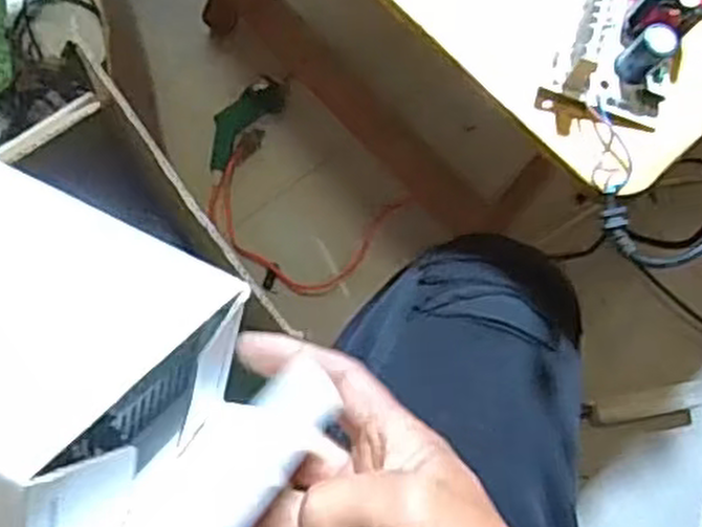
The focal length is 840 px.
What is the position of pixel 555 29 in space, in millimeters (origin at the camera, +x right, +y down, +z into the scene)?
(108, -122, 437)

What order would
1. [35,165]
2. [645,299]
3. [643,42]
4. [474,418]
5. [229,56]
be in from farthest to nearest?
[229,56]
[645,299]
[35,165]
[474,418]
[643,42]

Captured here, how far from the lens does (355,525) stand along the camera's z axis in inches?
11.12

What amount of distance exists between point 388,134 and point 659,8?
1.828ft

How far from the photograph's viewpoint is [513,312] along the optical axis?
48.6cm

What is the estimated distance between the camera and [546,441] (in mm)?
487

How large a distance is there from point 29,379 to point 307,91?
0.794 meters

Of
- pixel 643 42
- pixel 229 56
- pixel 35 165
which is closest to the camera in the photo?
pixel 643 42

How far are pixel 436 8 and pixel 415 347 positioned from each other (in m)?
0.193

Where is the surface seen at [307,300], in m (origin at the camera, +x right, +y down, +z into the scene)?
(-0.049, 0.042, 0.965)

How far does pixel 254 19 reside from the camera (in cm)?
102.3

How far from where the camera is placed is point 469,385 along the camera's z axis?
478 mm

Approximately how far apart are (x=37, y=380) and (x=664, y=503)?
814 mm

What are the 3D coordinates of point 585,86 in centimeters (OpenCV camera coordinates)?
(12.1, -9.1, 42.9)

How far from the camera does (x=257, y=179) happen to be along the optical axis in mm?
1012

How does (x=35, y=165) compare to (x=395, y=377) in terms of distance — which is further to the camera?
(x=35, y=165)

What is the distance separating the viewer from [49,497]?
25.2 cm

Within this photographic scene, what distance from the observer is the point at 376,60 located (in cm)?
94.6

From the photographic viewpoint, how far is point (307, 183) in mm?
1020

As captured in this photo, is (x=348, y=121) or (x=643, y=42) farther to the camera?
(x=348, y=121)

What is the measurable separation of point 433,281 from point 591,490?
0.539 m

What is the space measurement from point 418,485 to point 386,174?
0.724 metres

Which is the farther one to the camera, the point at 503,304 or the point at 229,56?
the point at 229,56
